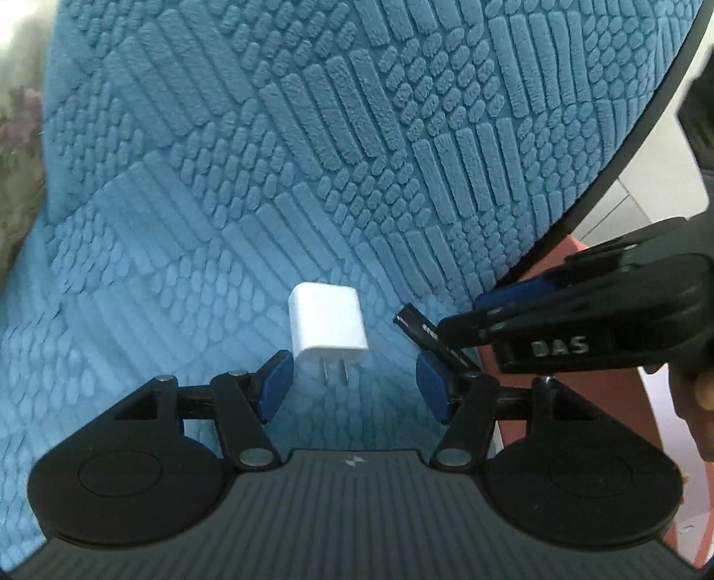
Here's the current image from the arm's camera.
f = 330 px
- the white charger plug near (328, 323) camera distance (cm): 18.9
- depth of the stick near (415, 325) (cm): 24.5
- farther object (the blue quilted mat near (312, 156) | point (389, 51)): blue quilted mat near (312, 156)
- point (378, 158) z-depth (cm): 18.2
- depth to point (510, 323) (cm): 11.9
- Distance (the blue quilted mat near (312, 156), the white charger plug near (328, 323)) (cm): 9.5
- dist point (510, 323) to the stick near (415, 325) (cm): 12.9
